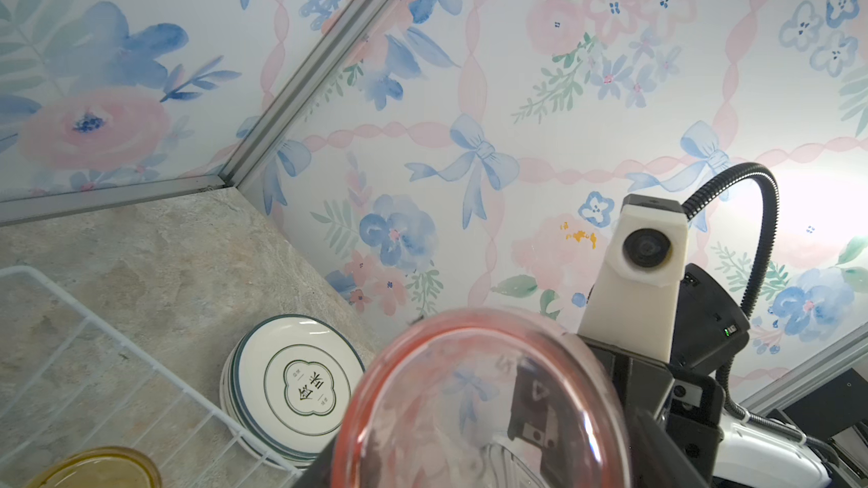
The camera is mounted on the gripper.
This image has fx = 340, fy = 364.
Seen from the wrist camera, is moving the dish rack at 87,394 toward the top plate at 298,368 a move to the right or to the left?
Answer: right
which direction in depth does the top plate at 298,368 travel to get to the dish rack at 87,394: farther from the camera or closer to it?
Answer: closer
